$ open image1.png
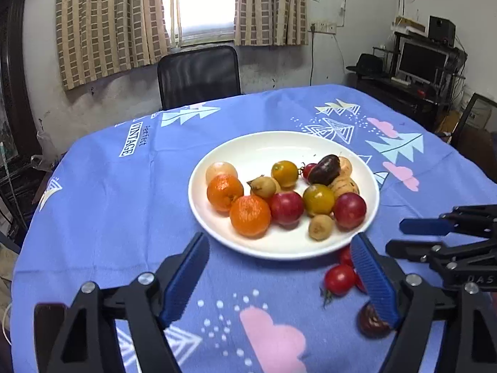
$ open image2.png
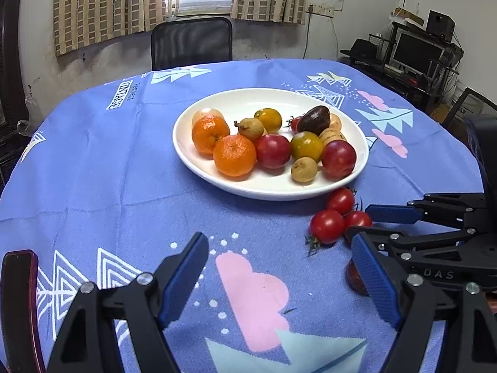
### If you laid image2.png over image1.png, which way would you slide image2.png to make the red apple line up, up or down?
Down

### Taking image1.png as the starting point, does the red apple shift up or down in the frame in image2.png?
Up

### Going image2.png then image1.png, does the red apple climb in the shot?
No

